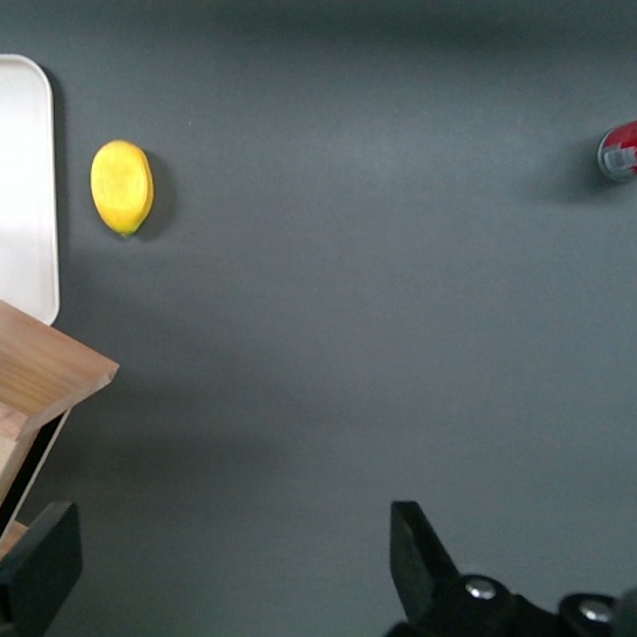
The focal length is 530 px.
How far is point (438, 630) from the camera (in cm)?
8.1
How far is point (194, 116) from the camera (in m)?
0.511
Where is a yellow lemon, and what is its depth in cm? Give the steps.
Position in the image: (121, 168)
Edges: (122, 140), (122, 235)
Size in the image = 235 - 140 = 95 px
True size ≈ 8.6 cm
Depth = focal length × true size / size in the image = 530 × 8.6 / 95 = 48.0 cm
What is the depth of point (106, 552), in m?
0.585
